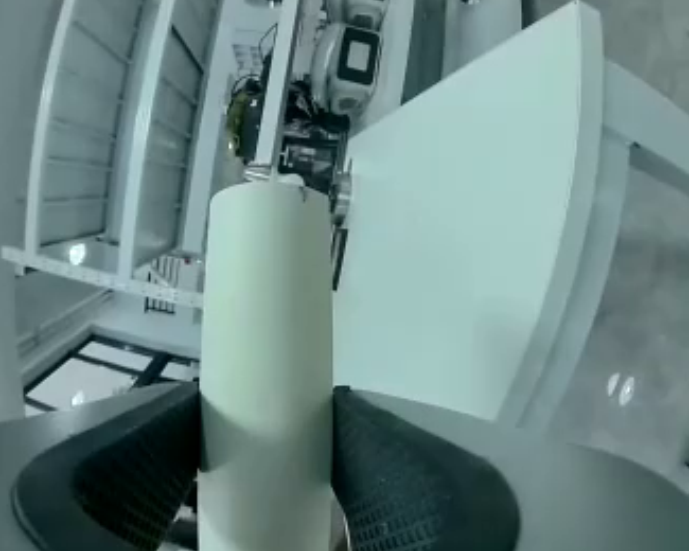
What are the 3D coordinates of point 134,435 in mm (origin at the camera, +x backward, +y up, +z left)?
(-62, -39, 46)

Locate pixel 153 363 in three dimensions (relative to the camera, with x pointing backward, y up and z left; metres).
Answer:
(-4.955, -1.659, 3.253)

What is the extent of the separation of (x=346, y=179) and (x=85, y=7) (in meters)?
1.223

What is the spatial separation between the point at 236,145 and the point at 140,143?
440mm

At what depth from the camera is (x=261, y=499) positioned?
0.089 m

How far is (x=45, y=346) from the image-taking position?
3955 millimetres

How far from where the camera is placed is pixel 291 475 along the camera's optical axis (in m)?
0.091

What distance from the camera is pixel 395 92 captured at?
0.942m

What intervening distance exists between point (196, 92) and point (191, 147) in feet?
0.902

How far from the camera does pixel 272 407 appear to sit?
0.300ft

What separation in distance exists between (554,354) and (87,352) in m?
6.649

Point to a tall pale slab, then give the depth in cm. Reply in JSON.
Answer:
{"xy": [266, 380], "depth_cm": 9.2}

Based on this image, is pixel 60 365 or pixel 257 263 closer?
pixel 257 263

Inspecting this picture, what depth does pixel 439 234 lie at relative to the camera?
1.103ft

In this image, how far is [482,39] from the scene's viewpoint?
113.4cm

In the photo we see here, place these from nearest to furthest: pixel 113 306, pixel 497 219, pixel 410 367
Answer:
1. pixel 497 219
2. pixel 410 367
3. pixel 113 306

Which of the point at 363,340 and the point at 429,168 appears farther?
the point at 363,340

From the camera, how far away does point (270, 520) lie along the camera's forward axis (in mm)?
89
